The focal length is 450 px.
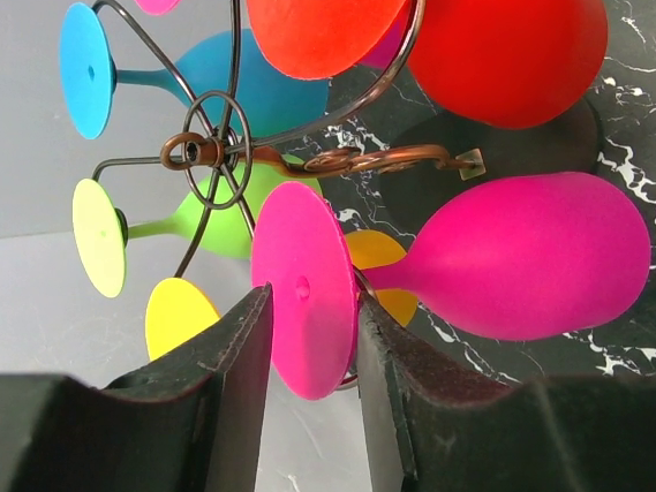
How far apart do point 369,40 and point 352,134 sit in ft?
1.422

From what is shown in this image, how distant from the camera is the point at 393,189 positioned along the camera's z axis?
20.33 inches

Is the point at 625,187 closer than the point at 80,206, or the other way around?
the point at 80,206

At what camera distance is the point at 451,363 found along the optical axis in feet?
0.287

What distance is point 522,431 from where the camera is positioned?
3.6cm

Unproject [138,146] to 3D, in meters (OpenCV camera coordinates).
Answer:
(-0.270, -0.141, 0.635)

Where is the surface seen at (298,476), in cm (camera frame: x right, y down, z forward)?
(-3.4, 26.2, 51.2)

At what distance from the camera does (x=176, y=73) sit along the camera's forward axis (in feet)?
0.768

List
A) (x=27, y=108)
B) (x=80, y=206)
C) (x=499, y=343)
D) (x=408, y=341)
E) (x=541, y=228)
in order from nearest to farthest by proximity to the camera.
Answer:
(x=408, y=341) < (x=541, y=228) < (x=80, y=206) < (x=499, y=343) < (x=27, y=108)

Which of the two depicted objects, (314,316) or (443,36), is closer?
(314,316)

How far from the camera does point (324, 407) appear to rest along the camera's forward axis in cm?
60.1

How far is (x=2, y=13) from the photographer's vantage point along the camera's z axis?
43.9 centimetres

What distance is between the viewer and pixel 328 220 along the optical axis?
0.467ft

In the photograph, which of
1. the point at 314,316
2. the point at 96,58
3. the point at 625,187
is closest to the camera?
the point at 314,316

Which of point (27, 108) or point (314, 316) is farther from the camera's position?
point (27, 108)

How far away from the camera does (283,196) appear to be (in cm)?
16.7

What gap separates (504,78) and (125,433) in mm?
206

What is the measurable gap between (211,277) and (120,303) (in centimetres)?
15.0

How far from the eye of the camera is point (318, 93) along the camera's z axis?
1.155ft

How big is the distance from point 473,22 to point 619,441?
185 mm

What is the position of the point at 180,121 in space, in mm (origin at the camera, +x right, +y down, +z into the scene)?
(-215, -181, 651)

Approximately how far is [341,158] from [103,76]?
0.149 metres

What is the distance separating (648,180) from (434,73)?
27.3cm
